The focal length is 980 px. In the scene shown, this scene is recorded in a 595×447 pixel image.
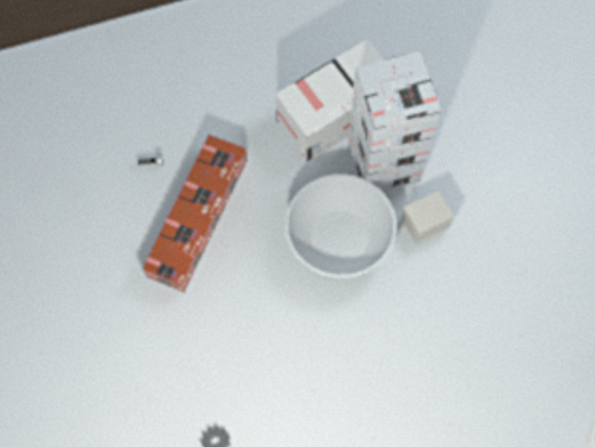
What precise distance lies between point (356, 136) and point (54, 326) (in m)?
0.408

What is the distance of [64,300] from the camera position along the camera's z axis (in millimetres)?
1121

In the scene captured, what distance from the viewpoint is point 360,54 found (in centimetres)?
114.4

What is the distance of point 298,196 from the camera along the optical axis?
111.5 cm

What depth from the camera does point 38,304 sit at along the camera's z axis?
1.119 metres

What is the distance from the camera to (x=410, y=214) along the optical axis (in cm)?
111.6

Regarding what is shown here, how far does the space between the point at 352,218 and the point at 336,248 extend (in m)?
0.041

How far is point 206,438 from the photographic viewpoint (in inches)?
41.25

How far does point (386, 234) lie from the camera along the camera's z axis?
3.672 feet

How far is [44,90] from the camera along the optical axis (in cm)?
121.6

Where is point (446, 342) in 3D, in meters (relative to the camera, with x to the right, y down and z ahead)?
(0.162, 0.131, 1.102)

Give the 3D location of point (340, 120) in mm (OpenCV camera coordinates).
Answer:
(49, -118, 1130)
